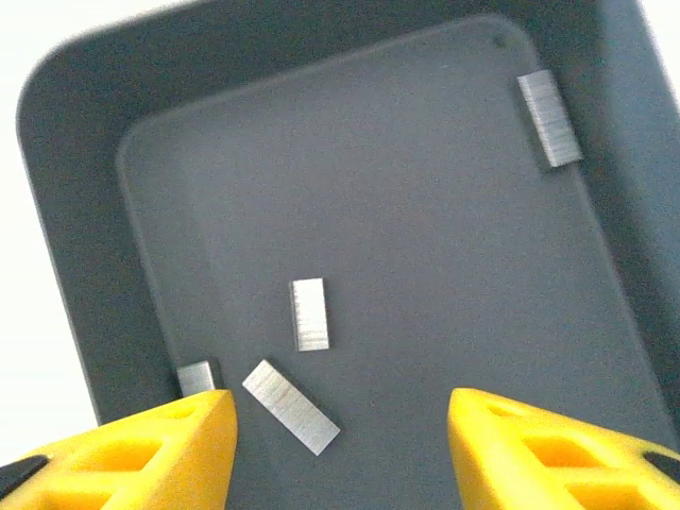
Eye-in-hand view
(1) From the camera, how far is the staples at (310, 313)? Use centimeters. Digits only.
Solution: 15.2
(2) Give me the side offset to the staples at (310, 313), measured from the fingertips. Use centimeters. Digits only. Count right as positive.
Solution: -1.1
